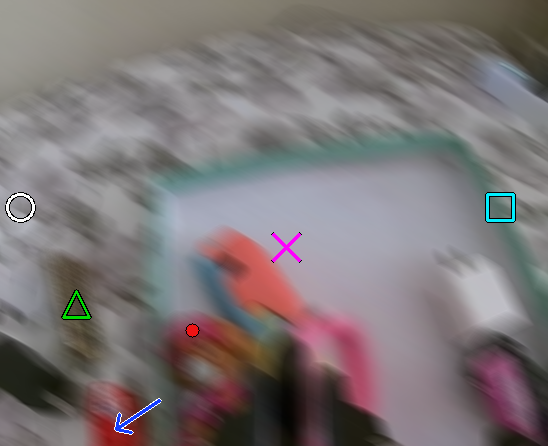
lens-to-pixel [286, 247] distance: 25 centimetres
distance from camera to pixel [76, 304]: 23 centimetres
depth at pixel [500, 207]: 23 centimetres
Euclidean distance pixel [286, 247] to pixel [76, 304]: 15 centimetres
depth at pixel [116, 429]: 17 centimetres
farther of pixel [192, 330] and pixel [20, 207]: Pixel [20, 207]
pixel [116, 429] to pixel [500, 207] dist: 28 centimetres
